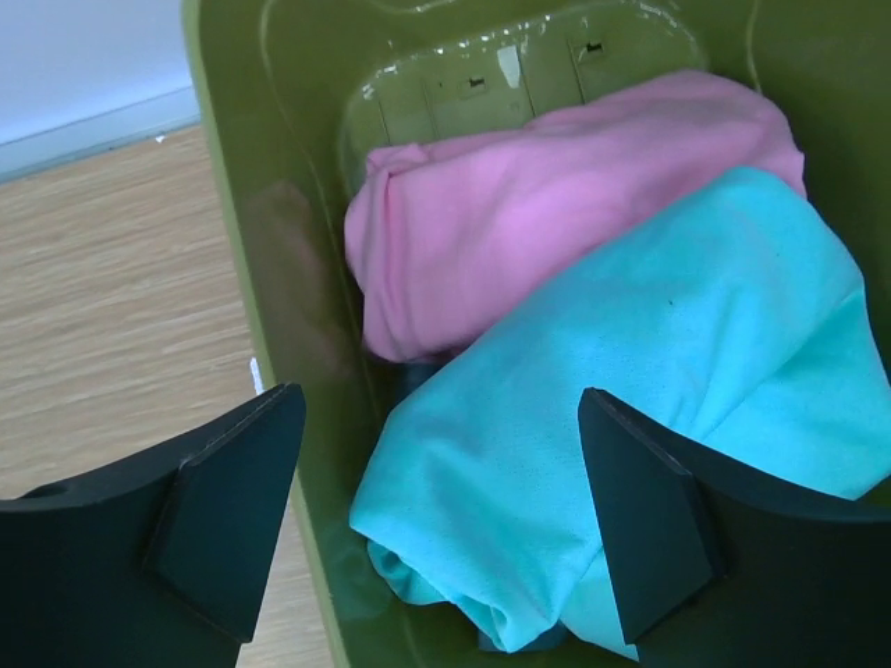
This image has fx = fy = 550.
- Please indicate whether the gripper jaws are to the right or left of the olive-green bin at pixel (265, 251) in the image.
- Right
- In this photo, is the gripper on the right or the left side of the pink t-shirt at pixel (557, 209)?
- Left
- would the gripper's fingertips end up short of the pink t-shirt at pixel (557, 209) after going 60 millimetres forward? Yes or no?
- Yes
